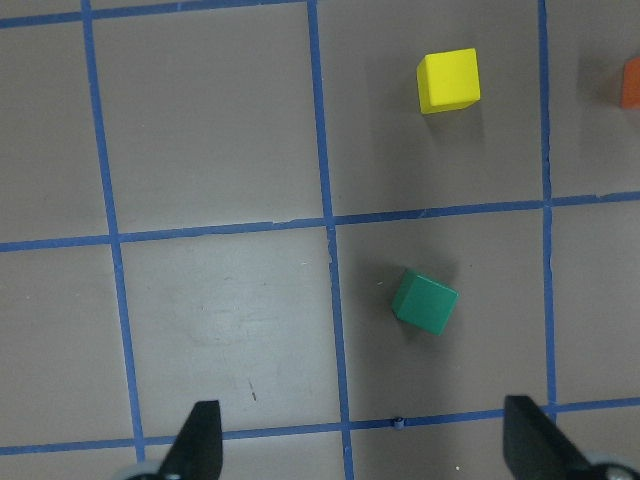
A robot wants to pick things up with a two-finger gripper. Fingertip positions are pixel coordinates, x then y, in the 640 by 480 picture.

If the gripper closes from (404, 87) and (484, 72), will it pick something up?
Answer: Yes

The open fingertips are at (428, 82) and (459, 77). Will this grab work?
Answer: No

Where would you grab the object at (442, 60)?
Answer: [[425, 122], [465, 46]]

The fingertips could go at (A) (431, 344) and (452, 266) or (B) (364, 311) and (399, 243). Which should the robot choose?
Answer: A

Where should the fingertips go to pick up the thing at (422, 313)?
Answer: [[382, 293], [458, 302]]

